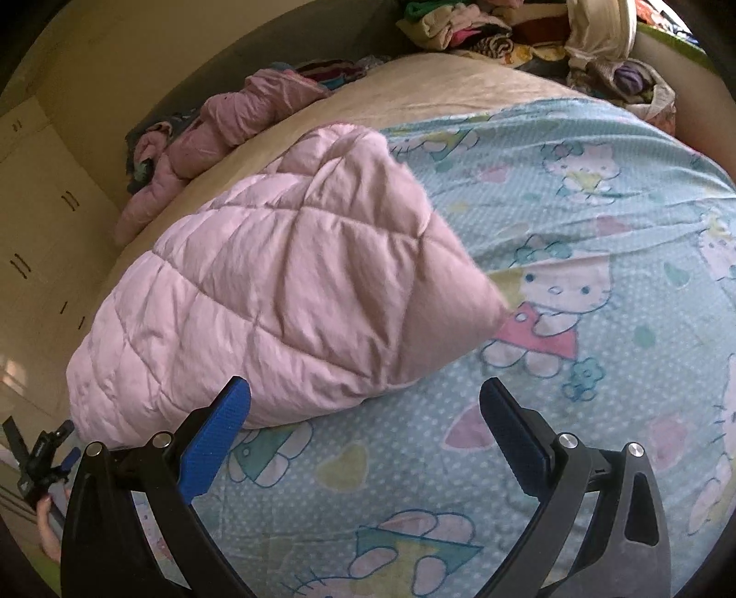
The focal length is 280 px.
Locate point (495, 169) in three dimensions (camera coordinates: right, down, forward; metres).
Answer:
(0.123, -0.126, 0.228)

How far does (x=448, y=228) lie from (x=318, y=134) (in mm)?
215

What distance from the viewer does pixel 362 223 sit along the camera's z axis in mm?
142

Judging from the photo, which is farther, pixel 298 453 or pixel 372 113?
pixel 372 113

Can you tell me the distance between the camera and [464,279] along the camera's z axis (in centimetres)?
12.2

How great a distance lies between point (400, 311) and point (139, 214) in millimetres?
1538

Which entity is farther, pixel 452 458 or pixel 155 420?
pixel 155 420

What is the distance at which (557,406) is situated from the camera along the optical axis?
10.4cm

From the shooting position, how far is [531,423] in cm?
7.0

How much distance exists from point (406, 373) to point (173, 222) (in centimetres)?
92.3

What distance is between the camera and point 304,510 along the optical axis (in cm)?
13.4

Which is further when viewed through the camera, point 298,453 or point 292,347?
point 298,453

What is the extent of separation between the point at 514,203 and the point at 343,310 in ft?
0.537

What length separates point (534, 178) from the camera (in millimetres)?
200

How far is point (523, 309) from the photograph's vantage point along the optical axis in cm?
14.2

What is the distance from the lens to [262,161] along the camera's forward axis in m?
0.601

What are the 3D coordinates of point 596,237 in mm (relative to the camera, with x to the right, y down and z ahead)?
(159, -44, 143)

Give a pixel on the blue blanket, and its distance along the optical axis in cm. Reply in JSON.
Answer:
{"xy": [574, 221], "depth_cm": 15.8}
